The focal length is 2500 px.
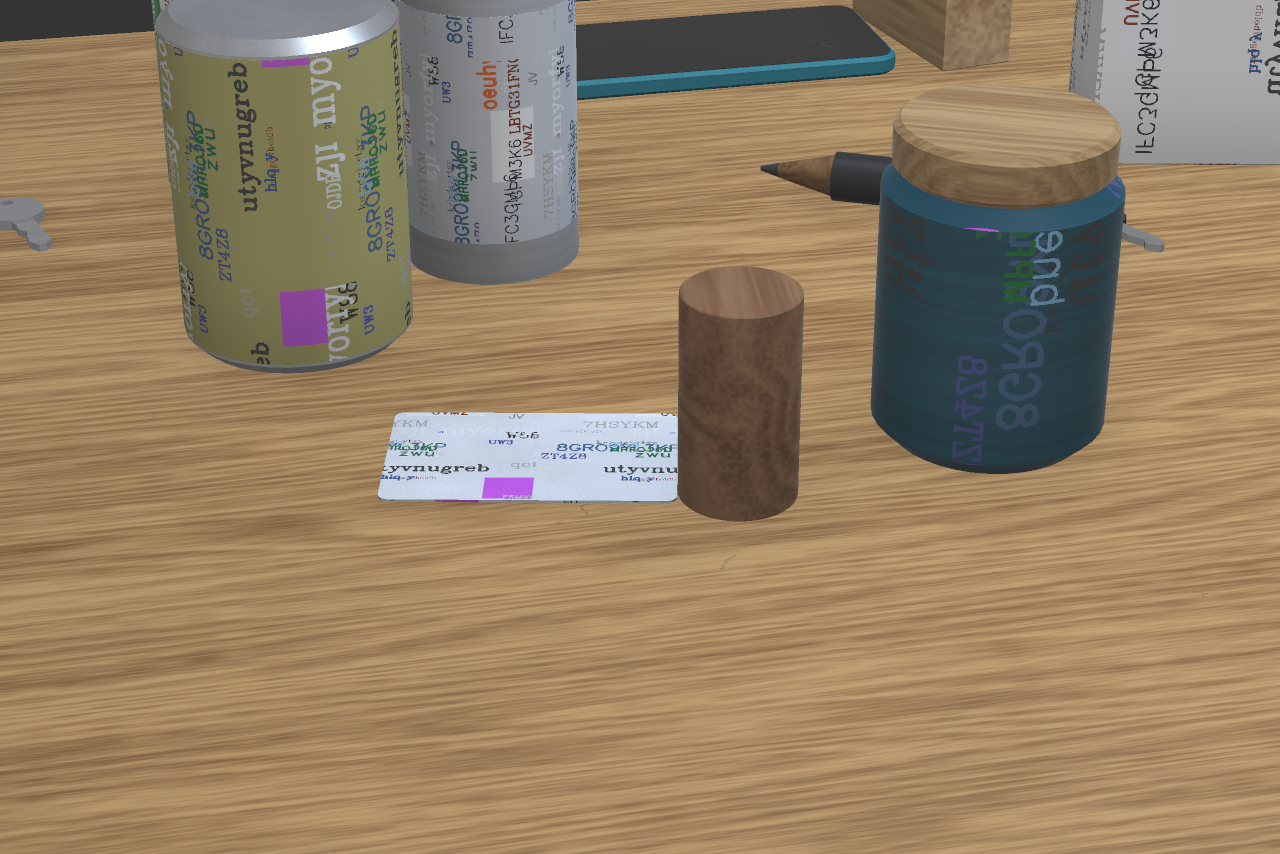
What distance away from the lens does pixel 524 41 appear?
0.812 meters

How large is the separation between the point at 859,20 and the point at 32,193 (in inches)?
14.17

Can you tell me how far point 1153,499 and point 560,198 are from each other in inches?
9.39

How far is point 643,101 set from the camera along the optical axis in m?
1.005

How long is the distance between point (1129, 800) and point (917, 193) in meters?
0.194

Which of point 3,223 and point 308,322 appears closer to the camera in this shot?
point 308,322

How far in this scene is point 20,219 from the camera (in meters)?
0.890

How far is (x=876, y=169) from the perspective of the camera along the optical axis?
0.898 metres

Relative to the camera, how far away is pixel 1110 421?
0.759 meters

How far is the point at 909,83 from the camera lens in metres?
1.022

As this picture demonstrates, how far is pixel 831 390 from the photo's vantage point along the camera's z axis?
0.778 metres

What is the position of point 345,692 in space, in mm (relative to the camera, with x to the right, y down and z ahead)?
(-74, 67, 631)

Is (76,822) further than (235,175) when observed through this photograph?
No

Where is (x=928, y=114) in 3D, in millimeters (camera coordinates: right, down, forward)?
(82, -89, 713)

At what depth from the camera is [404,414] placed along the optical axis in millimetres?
763

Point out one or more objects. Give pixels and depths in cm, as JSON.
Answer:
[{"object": "cylinder", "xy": [739, 392], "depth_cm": 68.7}, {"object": "jar", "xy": [997, 276], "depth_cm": 69.5}]

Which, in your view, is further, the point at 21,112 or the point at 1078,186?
the point at 21,112
